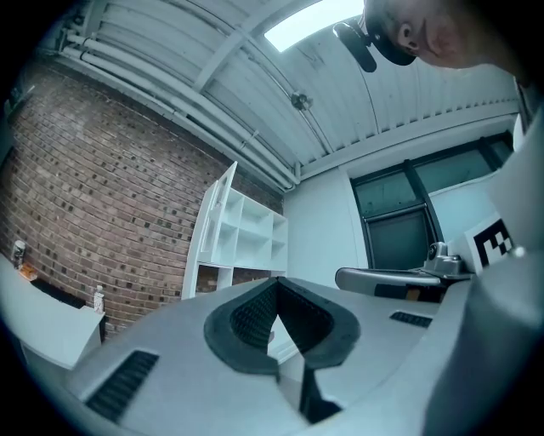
Tell me the distance from the viewpoint to the point at (310, 100). (Unit: centimetres) Digits only.
85
Tell me the distance from the viewpoint to the point at (293, 225). (Unit: centimetres) Digits only.
190
Tell me the distance from the viewpoint to the point at (235, 135). (Unit: centimetres) Digits only.
127
